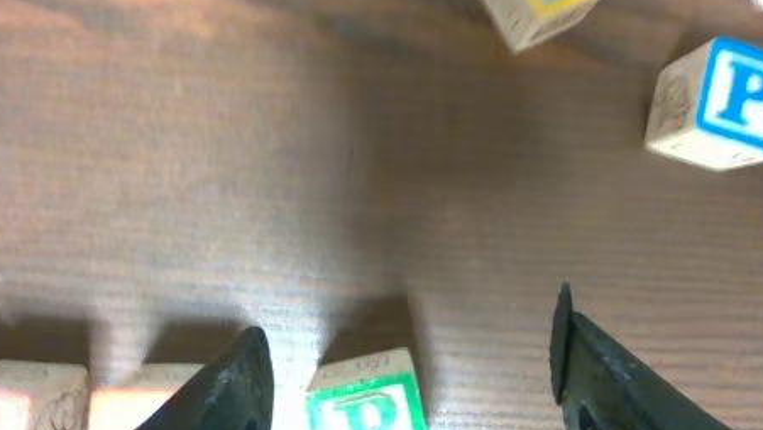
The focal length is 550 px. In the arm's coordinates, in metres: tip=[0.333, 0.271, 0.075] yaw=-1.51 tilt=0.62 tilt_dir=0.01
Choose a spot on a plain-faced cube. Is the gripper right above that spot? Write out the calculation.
Plain-faced cube: at (364, 403)
Where the gripper would land: (392, 329)
Error right in the image ≈ -0.008 m
Error up in the image ≈ -0.017 m
Image right, in the arm's axes = (cos(yaw), sin(yaw)) = (cos(-1.51), sin(-1.51)) = (0.061, -0.998)
Image up, in the arm's axes = (-sin(yaw), cos(yaw)) = (0.998, 0.061)
Move = error right × image right + error up × image up = -0.008 × (0.061, -0.998) + (-0.017) × (0.998, 0.061) = (-0.017, 0.007) m
Goal = tip + move = (0.333, 0.271) + (-0.017, 0.007) = (0.316, 0.278) m
Length of the move = √((-0.017)² + 0.007²) = 0.018 m
Lined up (within 0.02 m)? 0.018 < 0.02, so yes
